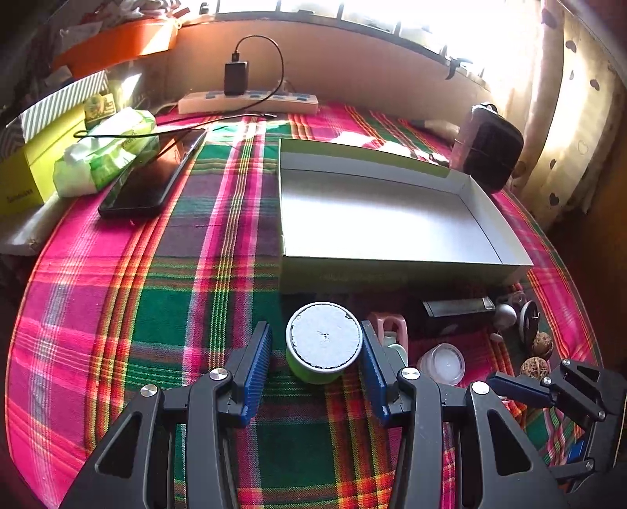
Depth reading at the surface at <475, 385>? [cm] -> 6.2
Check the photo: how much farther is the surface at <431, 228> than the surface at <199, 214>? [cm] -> 3.7
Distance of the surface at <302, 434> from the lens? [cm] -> 9.8
